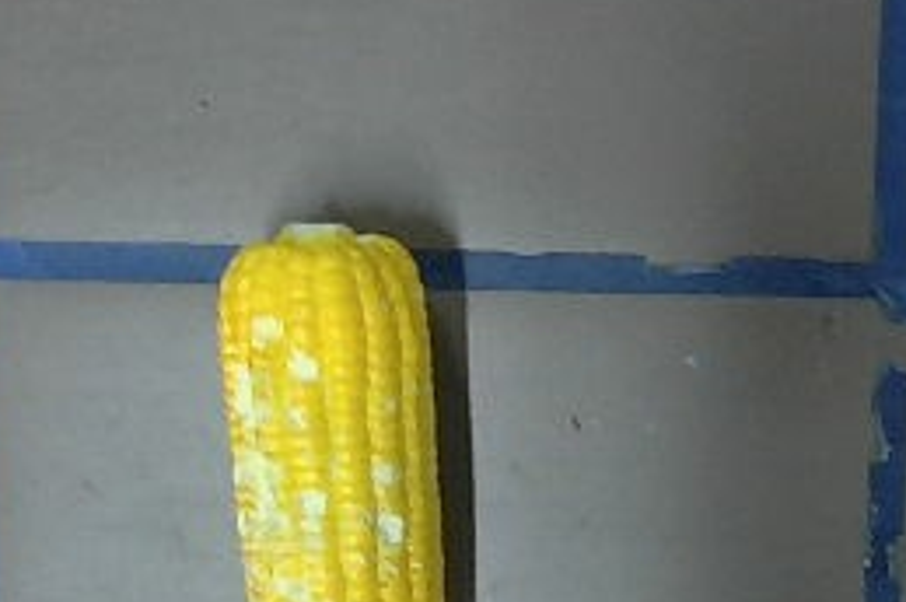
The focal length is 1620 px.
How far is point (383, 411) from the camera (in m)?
0.372
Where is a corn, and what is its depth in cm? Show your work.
Location: (327, 362)
Endpoints: (249, 593), (440, 578)
Size in pixels = √((440 − 249)² + (593 − 578)²) = 192 px
Real size ≈ 4.5 cm
Depth = focal length × real size / size in pixels = 1620 × 4.5 / 192 = 38.0 cm
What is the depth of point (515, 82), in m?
0.400
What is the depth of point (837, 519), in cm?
41.9
